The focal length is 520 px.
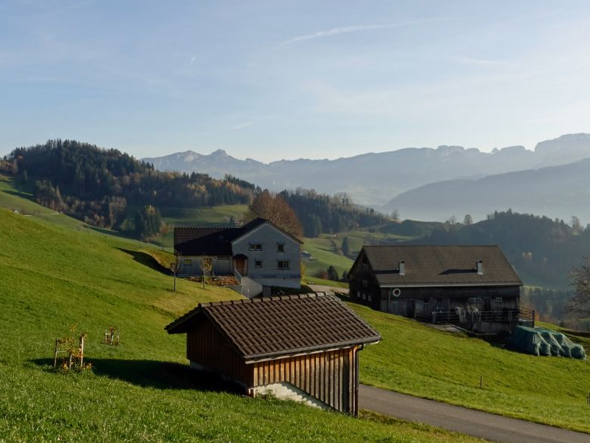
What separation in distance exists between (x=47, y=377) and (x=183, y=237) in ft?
201

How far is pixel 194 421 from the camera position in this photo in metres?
15.5

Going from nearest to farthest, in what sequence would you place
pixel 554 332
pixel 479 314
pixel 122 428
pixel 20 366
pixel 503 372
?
pixel 122 428, pixel 20 366, pixel 503 372, pixel 554 332, pixel 479 314

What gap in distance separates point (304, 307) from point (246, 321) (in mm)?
3431

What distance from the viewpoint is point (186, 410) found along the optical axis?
55.4ft

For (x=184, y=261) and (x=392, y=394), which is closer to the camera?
(x=392, y=394)

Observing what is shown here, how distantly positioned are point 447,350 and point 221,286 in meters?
32.8

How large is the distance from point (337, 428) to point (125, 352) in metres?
13.5

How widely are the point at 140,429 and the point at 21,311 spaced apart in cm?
2327

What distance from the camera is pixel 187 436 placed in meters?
13.8

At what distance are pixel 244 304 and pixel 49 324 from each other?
1477cm

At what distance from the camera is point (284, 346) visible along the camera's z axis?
865 inches

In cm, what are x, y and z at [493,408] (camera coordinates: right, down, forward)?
(1137, 1074, 2984)

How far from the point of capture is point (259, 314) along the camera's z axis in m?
23.5

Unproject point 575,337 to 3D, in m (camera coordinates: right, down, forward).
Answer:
(35.86, 14.84, 65.80)

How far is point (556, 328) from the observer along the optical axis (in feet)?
258

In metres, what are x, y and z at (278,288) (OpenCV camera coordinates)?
(-2.41, 10.19, 78.75)

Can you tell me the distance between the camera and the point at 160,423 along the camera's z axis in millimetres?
14550

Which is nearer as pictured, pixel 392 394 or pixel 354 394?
pixel 354 394

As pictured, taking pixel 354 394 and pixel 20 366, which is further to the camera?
pixel 354 394

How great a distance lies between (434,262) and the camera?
7490cm

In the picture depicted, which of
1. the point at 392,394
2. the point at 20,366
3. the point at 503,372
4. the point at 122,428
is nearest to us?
the point at 122,428

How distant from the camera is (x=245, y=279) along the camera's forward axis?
2961 inches
